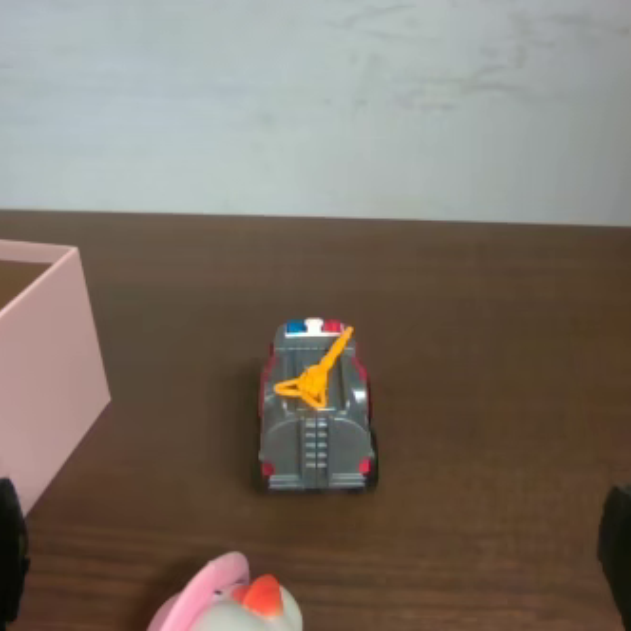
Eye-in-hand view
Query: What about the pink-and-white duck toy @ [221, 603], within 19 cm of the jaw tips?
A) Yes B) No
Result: A) Yes
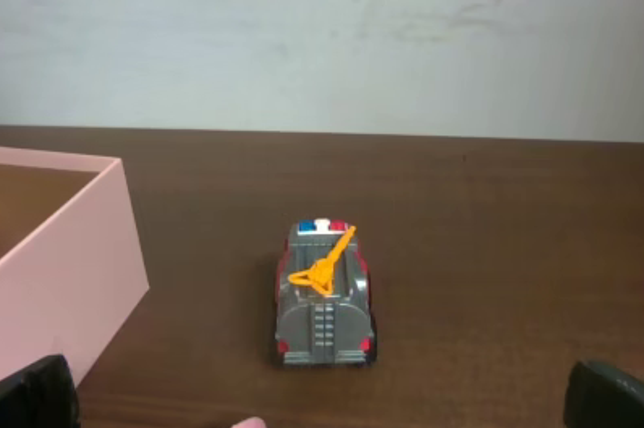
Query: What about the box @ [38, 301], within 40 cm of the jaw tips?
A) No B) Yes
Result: B) Yes
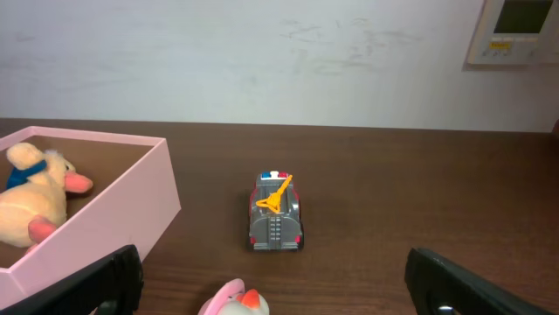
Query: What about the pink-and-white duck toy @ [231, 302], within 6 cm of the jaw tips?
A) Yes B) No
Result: B) No
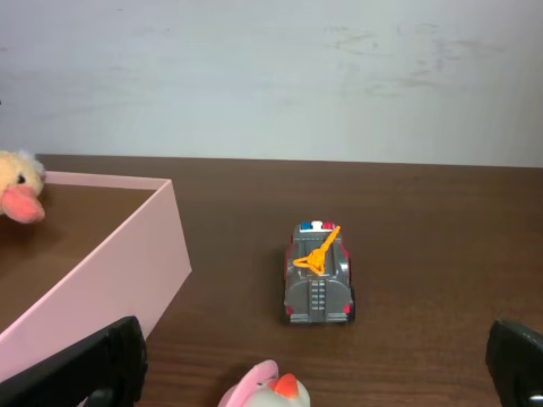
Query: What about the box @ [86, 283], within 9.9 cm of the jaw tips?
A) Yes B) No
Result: B) No
